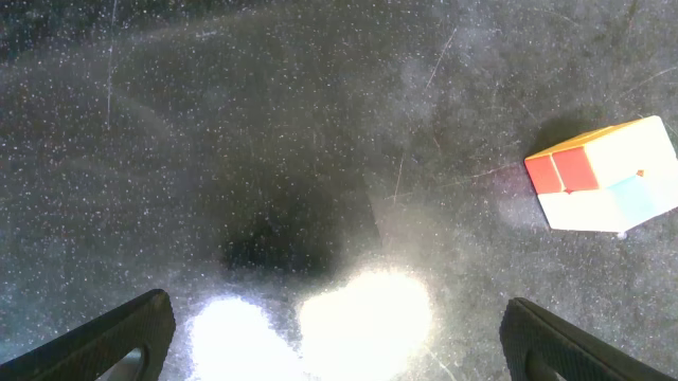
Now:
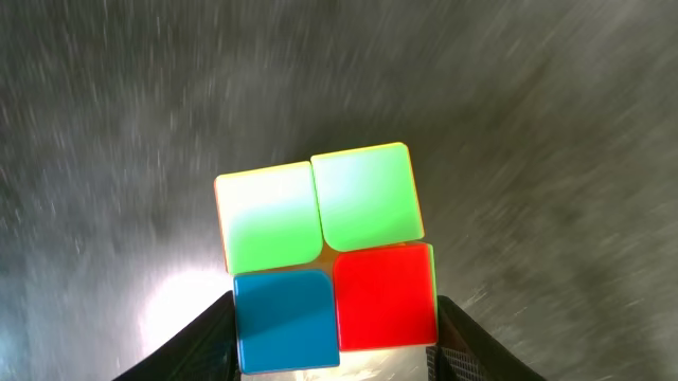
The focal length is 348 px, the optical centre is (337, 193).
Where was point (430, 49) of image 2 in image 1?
out of view
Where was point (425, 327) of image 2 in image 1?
moved
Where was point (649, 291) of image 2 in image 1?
out of view
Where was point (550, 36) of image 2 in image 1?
out of view
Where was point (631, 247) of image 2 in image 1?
out of view
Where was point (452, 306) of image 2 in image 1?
on the gripper
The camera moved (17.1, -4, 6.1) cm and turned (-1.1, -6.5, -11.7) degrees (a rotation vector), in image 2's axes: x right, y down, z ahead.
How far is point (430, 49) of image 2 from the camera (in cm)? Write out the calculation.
In image 1: out of view, so can't triangulate
Depth by eye ≈ 15.8 cm
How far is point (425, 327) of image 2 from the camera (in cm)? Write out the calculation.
In image 1: it moved, so can't triangulate
Depth by eye ≈ 8.0 cm
